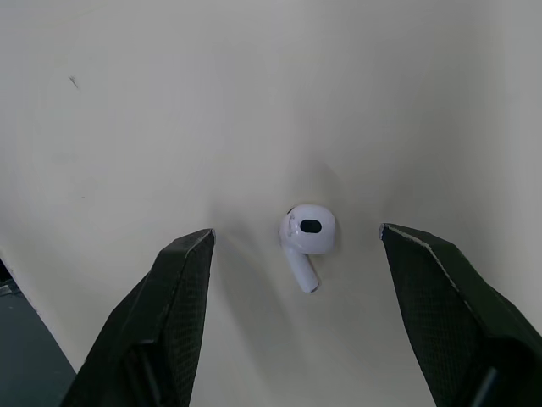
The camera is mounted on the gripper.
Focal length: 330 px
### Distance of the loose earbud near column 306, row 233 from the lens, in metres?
0.10 m

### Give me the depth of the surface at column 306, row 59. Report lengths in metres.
0.09 m

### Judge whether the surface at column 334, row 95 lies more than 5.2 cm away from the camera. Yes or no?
Yes

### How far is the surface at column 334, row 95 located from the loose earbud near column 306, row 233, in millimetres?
41 mm

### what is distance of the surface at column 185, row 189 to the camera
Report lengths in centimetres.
10 cm

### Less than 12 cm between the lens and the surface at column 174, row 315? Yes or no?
Yes

